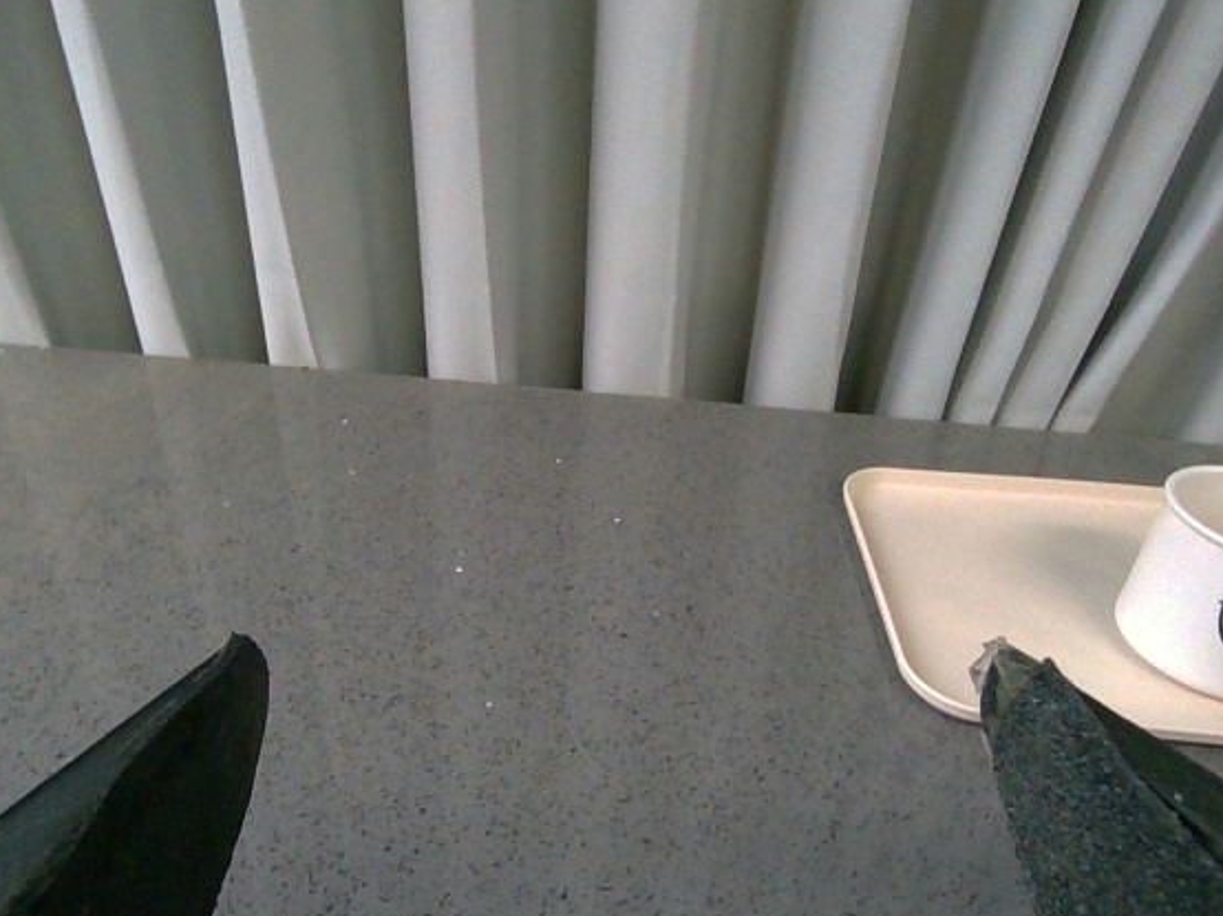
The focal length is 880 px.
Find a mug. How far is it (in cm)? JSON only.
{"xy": [1184, 592], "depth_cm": 40.3}
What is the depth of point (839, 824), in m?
0.36
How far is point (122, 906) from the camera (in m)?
0.07
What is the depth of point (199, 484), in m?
0.58
